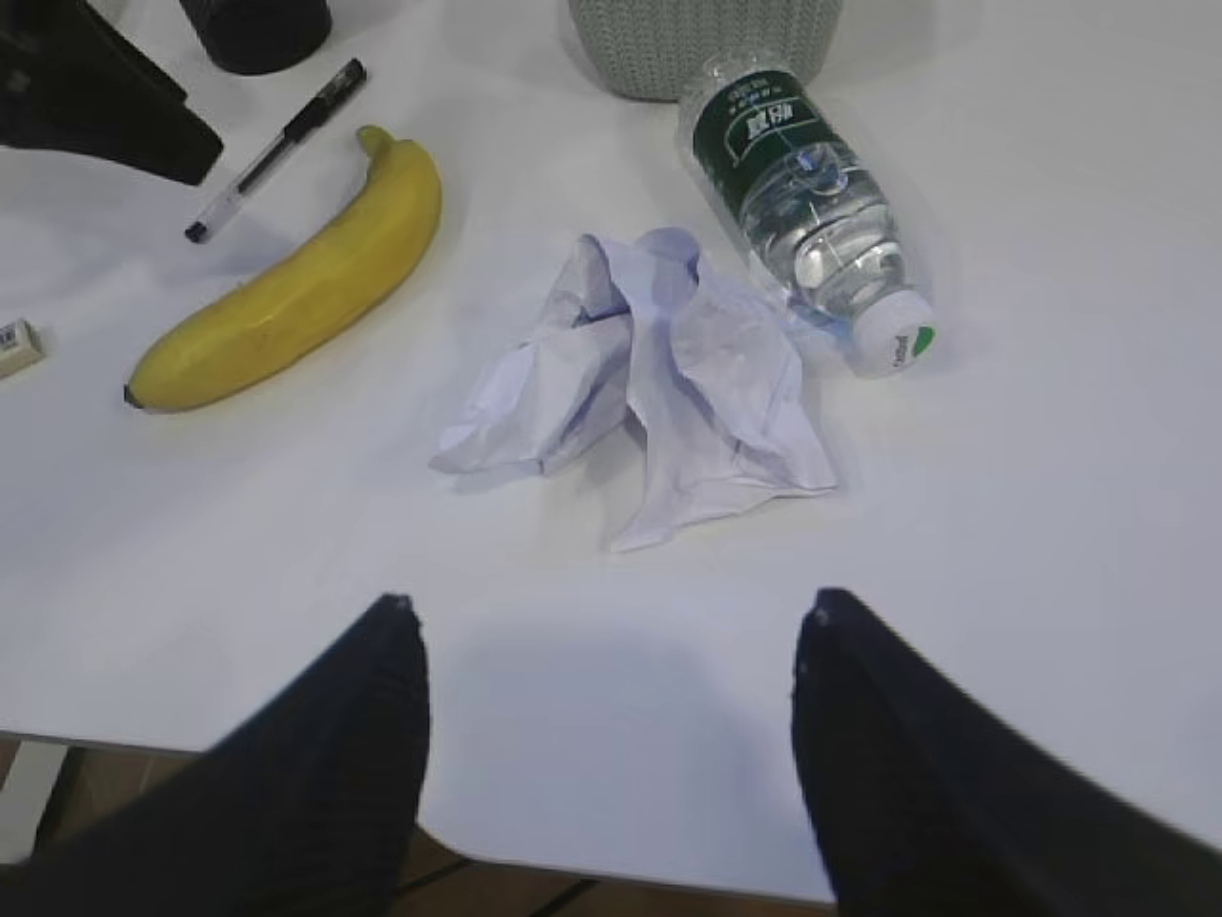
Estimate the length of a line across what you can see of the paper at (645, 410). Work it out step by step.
Real size ≈ 11.5 cm
Opposite edges: (536, 333), (769, 499)
Apparent size = √((769 - 536)² + (499 - 333)²) = 286 px
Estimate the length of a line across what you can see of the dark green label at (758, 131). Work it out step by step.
Real size ≈ 5.5 cm
Opposite edges: (705, 171), (806, 96)
Apparent size = √((806 - 705)² + (171 - 96)²) = 126 px
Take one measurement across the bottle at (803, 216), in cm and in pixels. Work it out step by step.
Real size ≈ 5.8 cm
Opposite edges: (754, 252), (867, 171)
Apparent size = √((867 - 754)² + (252 - 171)²) = 139 px
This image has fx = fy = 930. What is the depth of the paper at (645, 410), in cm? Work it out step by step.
Depth = focal length · real size / apparent size = 930 · 11.5 / 286 = 37.4 cm
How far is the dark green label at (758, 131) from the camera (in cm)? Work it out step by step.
Depth = focal length · real size / apparent size = 930 · 5.5 / 126 = 40.6 cm
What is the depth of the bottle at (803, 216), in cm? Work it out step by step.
Depth = focal length · real size / apparent size = 930 · 5.8 / 139 = 38.8 cm
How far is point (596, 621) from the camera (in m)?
0.363
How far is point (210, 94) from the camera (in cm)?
56.0
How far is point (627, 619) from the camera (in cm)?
36.2
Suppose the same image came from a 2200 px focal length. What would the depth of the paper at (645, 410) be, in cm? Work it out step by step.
Depth = focal length · real size / apparent size = 2200 · 11.5 / 286 = 88.5 cm
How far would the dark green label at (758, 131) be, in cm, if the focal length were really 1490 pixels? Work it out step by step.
Depth = focal length · real size / apparent size = 1490 · 5.5 / 126 = 65.0 cm
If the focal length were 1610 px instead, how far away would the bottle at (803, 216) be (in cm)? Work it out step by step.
Depth = focal length · real size / apparent size = 1610 · 5.8 / 139 = 67.2 cm
